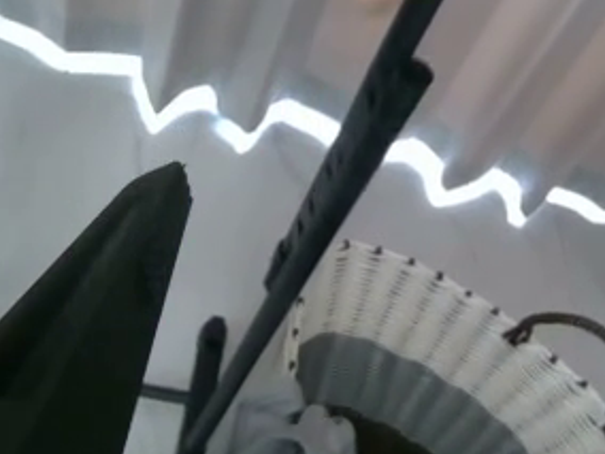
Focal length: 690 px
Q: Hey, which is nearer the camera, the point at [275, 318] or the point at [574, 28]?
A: point at [275, 318]
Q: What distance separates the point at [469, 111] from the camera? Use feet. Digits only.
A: 4.3
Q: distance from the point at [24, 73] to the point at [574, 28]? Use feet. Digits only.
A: 3.1
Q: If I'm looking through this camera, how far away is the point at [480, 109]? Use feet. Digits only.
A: 4.2
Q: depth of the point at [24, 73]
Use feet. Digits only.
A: 4.2
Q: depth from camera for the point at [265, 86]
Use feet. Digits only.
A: 4.0
